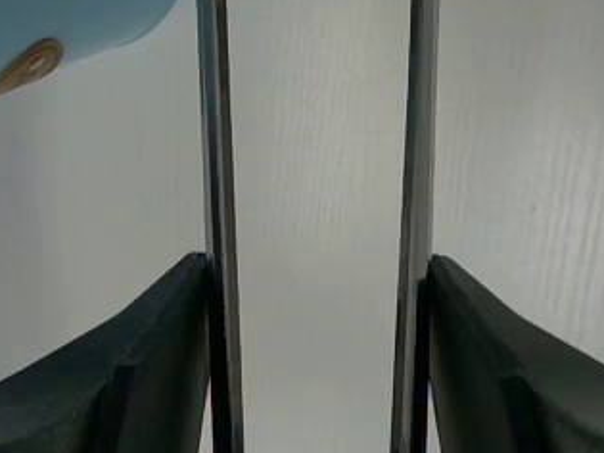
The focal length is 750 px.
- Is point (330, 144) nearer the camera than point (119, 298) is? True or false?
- true
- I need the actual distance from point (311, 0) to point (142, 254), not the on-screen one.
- around 6.3 inches
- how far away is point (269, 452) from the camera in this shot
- around 16.0 inches
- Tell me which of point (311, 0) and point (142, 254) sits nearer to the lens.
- point (311, 0)
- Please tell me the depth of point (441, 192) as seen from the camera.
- around 12.1 inches
